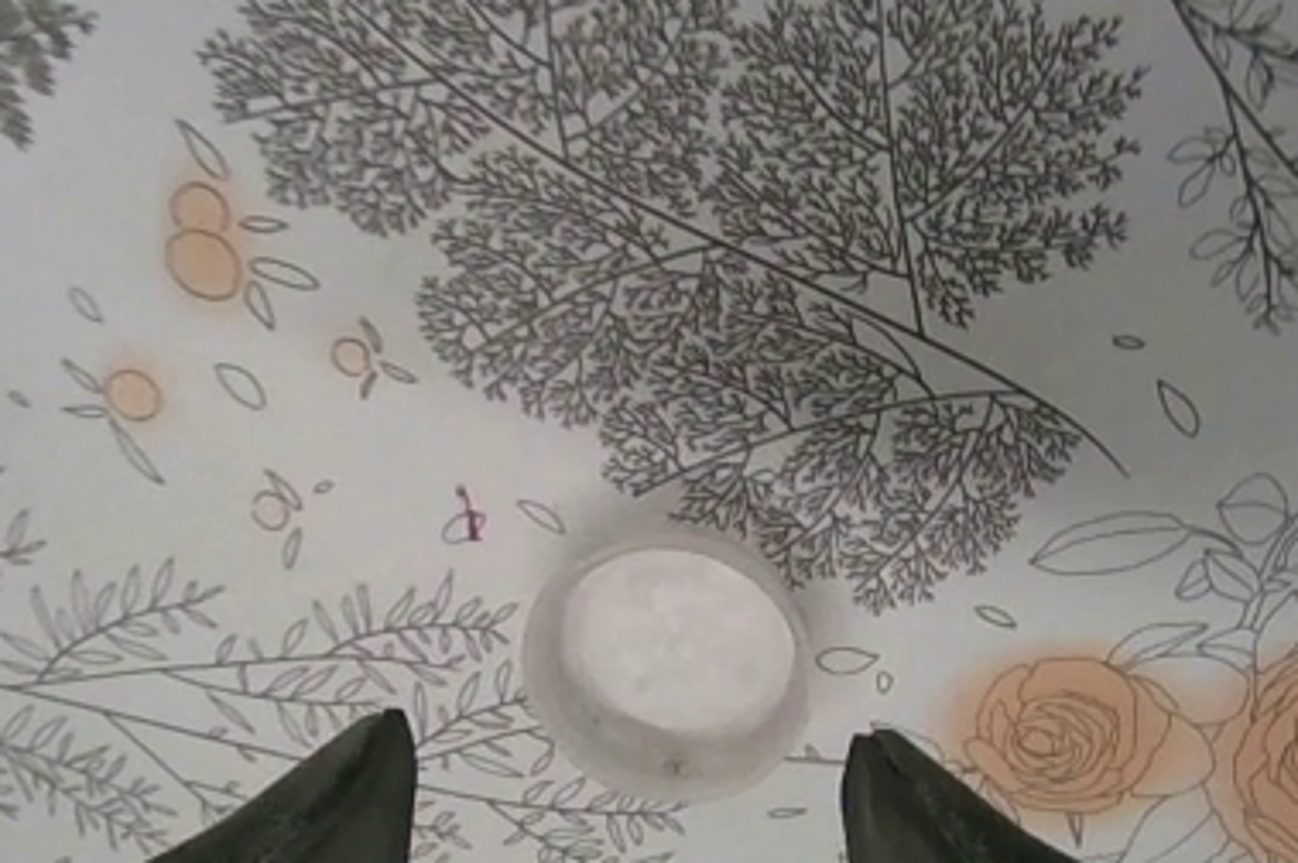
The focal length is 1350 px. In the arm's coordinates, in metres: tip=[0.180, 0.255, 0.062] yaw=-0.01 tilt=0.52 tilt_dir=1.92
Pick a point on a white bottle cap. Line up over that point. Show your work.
White bottle cap: at (666, 655)
Going straight down, the gripper lands at: (700, 572)
Gap right in the image ≈ -0.005 m
Gap up in the image ≈ -0.013 m
Image right, in the arm's axes = (cos(yaw), sin(yaw)) = (cos(-0.01), sin(-0.01)) = (1.000, -0.010)
Image up, in the arm's axes = (-sin(yaw), cos(yaw)) = (0.010, 1.000)
Move = gap right × image right + gap up × image up = -0.005 × (1.000, -0.010) + (-0.013) × (0.010, 1.000) = (-0.005, -0.013) m
Goal = tip + move = (0.180, 0.255) + (-0.005, -0.013) = (0.175, 0.242) m
Distance to move = √((-0.005)² + (-0.013)²) = 0.014 m
Lined up already (within 0.02 m)? 0.014 < 0.02, so yes
